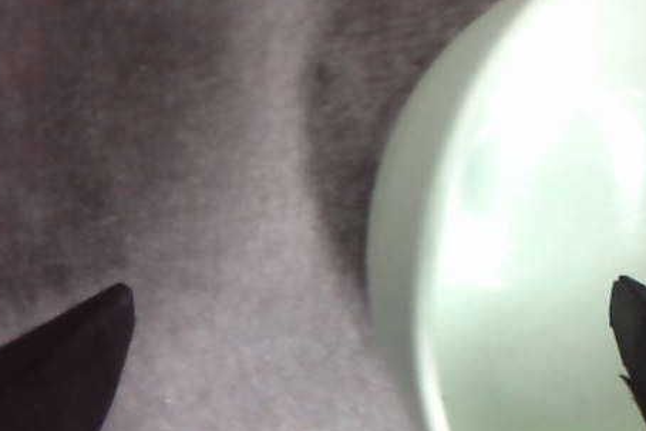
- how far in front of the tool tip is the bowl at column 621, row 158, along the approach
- Approximately 7.0 centimetres.
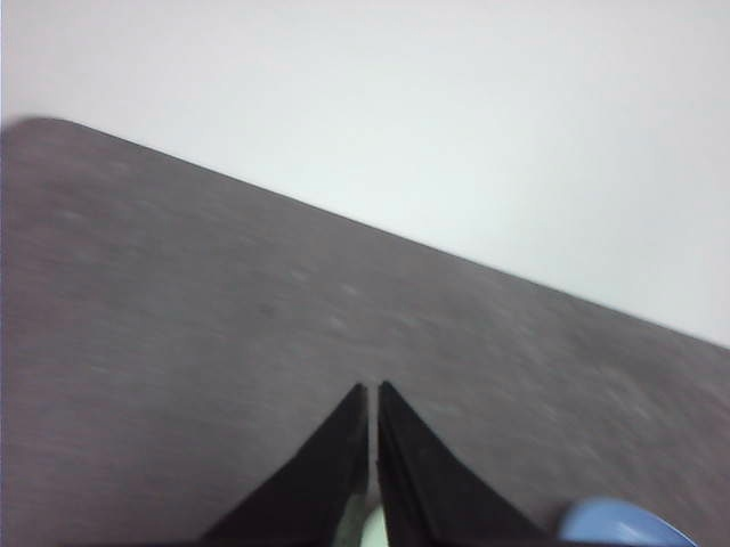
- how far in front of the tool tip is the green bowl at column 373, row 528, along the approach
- Approximately 16.6 centimetres.
